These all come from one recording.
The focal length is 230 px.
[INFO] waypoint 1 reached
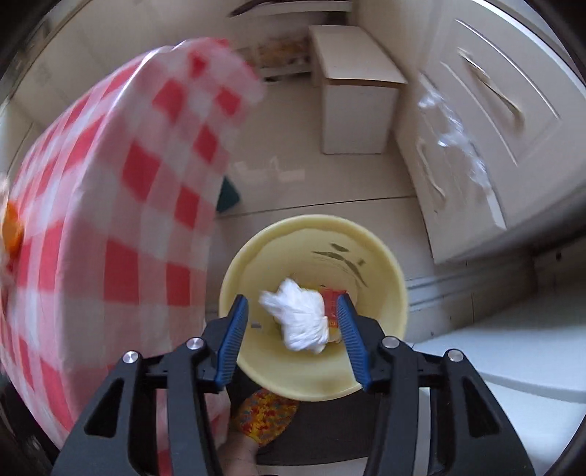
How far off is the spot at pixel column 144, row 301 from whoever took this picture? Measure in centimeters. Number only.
19.3
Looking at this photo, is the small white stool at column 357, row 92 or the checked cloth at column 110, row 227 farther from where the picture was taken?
small white stool
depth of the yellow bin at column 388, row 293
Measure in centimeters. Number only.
26.7
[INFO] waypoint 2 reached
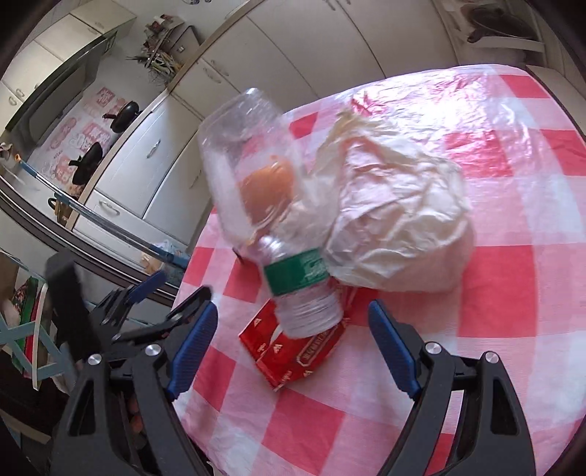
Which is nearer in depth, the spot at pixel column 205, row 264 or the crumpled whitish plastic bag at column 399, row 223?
crumpled whitish plastic bag at column 399, row 223
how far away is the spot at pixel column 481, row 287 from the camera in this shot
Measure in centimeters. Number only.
9.9
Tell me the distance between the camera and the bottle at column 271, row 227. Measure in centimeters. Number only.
12.7
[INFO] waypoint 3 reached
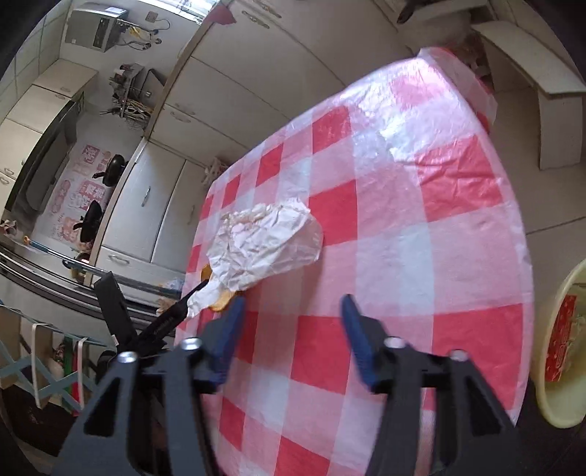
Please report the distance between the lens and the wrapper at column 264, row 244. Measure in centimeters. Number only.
19.5
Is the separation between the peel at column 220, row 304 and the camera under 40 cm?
yes
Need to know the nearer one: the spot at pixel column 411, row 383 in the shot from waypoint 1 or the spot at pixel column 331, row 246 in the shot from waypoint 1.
spot at pixel column 411, row 383 in the shot from waypoint 1
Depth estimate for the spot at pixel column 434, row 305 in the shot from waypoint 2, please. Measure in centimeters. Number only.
11.4
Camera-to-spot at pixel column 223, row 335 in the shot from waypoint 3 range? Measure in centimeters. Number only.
8.8
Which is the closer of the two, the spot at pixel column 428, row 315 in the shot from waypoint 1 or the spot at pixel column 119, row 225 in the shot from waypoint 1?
spot at pixel column 119, row 225 in the shot from waypoint 1
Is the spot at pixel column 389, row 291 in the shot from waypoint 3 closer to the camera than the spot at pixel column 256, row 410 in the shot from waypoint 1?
yes
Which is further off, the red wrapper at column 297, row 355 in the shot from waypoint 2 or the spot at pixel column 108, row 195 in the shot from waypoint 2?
spot at pixel column 108, row 195 in the shot from waypoint 2
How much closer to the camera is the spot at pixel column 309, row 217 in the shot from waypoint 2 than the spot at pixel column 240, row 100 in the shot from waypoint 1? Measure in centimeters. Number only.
24.2
